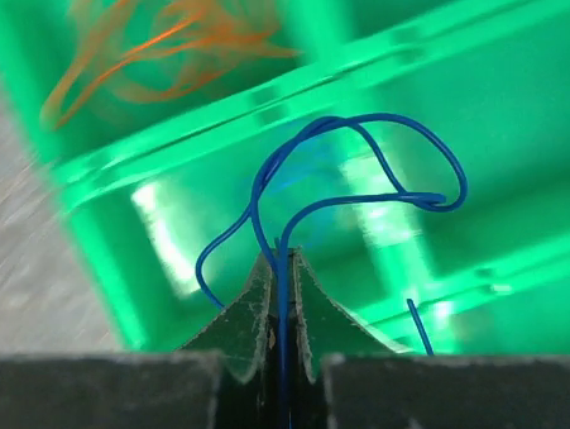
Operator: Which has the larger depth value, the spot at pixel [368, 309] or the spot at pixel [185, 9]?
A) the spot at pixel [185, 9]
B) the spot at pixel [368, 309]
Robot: A
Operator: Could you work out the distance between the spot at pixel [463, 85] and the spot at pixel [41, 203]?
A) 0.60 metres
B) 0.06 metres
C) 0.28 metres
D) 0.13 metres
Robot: C
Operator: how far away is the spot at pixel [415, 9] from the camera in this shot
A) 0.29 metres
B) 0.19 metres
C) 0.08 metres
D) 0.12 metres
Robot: A
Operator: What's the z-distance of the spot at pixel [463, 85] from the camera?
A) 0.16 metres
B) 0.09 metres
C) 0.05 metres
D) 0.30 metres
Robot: D
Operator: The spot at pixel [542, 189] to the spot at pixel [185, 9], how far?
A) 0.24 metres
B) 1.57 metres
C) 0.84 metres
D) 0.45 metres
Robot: A
